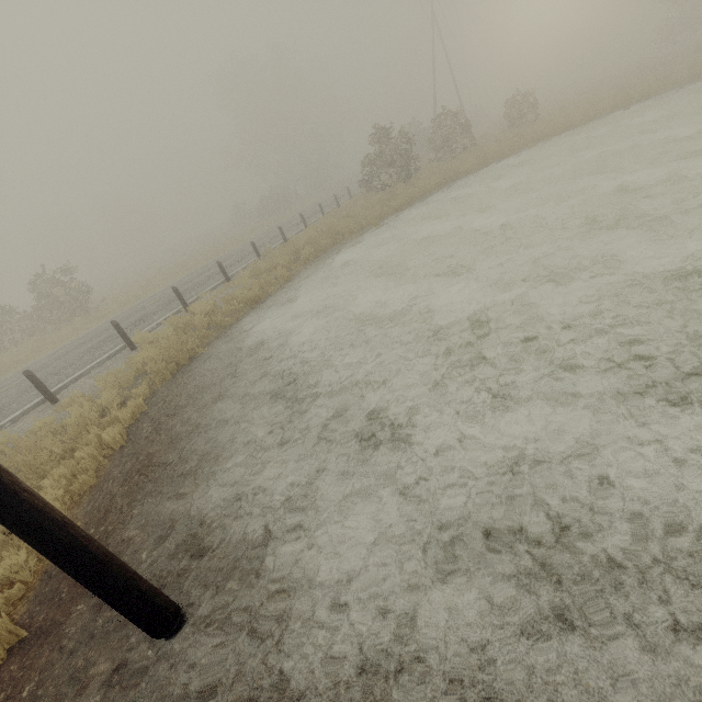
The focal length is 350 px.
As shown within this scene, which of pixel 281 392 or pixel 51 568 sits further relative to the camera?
pixel 281 392

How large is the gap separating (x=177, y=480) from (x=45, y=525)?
230 cm

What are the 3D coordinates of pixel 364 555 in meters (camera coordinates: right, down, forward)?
(0.12, 1.85, 3.17)

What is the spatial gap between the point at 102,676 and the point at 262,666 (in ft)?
5.04

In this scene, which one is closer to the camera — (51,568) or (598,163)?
(51,568)

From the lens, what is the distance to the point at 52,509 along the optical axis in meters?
2.82

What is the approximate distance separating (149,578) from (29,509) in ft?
5.26

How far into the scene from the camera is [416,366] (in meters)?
5.45

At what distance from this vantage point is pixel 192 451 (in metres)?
5.49

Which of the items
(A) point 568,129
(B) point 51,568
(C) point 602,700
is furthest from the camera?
(A) point 568,129

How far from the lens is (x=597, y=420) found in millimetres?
3568

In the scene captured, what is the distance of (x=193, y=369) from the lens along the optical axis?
28.0 feet

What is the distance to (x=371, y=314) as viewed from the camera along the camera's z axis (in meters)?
7.77

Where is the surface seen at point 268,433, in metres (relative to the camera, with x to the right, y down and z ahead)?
(-1.23, 1.23, 5.23)

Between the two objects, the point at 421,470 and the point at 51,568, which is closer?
the point at 421,470

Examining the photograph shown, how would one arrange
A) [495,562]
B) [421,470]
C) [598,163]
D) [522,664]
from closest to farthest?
[522,664], [495,562], [421,470], [598,163]

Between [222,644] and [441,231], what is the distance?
454 inches

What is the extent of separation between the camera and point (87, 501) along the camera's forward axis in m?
5.25

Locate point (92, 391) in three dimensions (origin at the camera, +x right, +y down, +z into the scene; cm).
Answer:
(-672, 104, 913)

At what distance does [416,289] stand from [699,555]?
6.45 meters

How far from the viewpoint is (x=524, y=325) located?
543 cm

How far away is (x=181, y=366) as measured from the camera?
8898 mm
